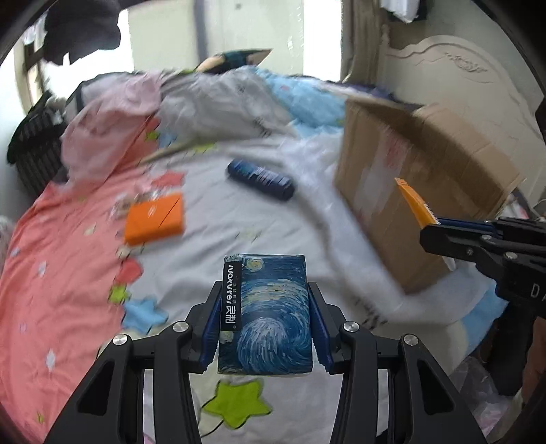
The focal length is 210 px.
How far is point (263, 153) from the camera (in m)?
0.432
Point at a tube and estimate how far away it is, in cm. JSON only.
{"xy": [413, 202], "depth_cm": 11.1}
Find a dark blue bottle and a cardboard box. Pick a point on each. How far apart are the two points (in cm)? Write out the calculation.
Dark blue bottle: pixel (261, 179), depth ≈ 33.7 cm
Cardboard box: pixel (427, 191), depth ≈ 15.7 cm
Offset across the image ≈ 17.1 cm
Depth offset = 33.7 - 15.7 = 18.0 cm
Total distance = √(offset across the image² + depth offset²) = √(17.1² + 18.0²) = 24.8 cm
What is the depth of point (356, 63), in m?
1.024
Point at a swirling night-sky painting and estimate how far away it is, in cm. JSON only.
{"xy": [270, 314], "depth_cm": 9.5}
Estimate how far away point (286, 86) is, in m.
0.580
